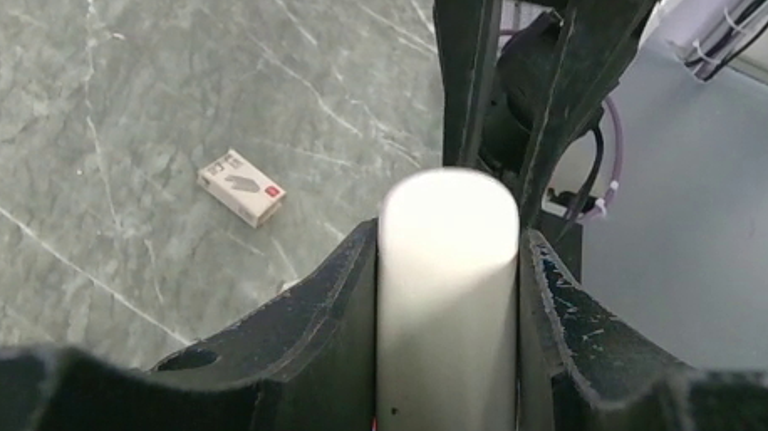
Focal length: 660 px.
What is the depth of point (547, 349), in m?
0.086
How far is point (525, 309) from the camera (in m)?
0.114
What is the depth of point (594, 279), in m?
0.557
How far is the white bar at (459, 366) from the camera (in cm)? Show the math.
Physical size ≈ 2.6 cm
Edges: (378, 365), (514, 367)
Apparent size = sqrt((514 - 378)^2 + (367 - 365)^2) = 136 px
Distance = focal length * physical size / apparent size = 660 * 2.6 / 136 = 12.6 cm
